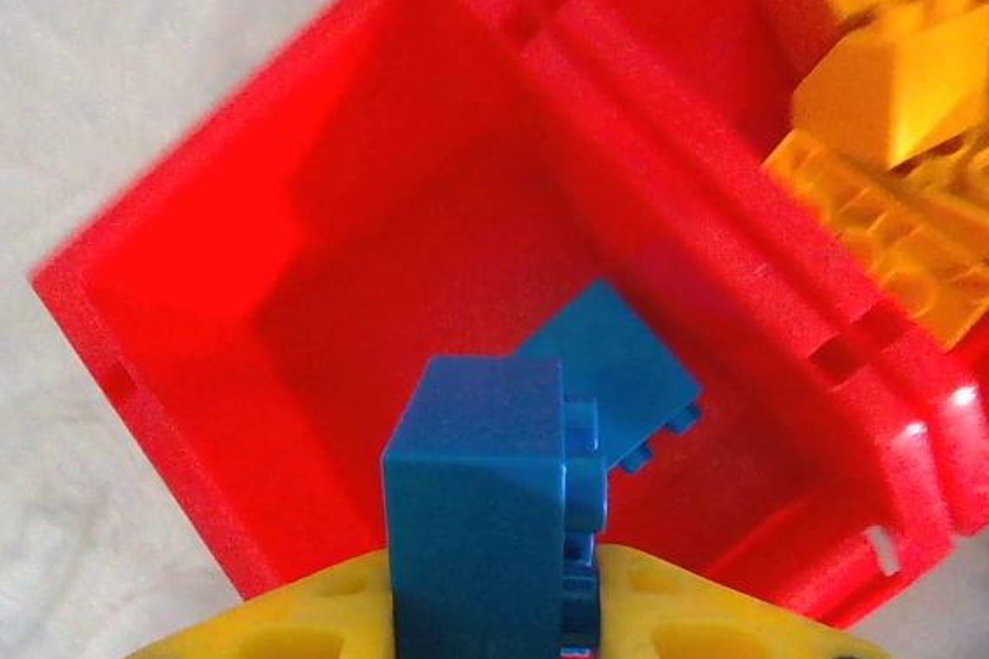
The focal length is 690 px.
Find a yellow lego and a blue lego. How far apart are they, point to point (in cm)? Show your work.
Yellow lego: pixel (932, 276), depth ~ 16.8 cm
Blue lego: pixel (618, 363), depth ~ 16.9 cm
Offset across the image ~ 8.1 cm
Depth offset = 16.9 - 16.8 = 0.1 cm
Total distance = sqrt(offset across the image**2 + depth offset**2) = sqrt(8.1**2 + 0.1**2) = 8.1 cm
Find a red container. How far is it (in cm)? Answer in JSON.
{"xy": [433, 169], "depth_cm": 20.9}
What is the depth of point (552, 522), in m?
0.070
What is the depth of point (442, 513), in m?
0.070
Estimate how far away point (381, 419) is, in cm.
21.2
